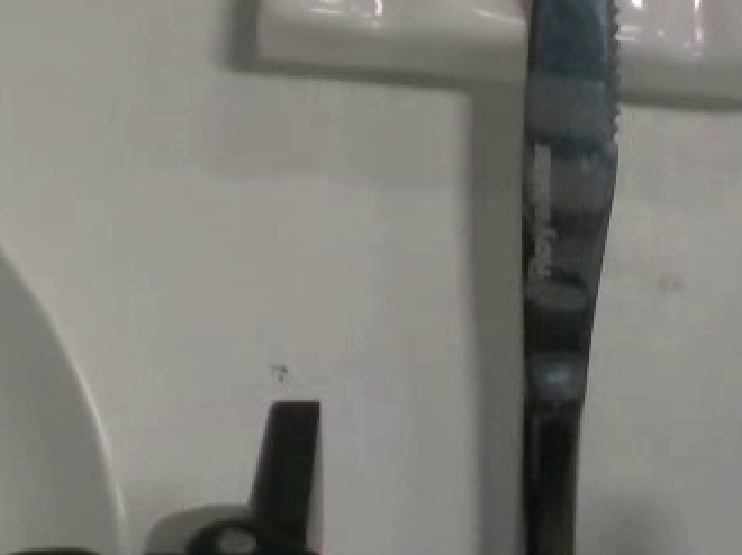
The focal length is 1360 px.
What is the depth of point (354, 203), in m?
0.256
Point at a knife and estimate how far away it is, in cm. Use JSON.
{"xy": [572, 86], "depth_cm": 24.7}
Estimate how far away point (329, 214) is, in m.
0.255
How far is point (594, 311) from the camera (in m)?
0.248
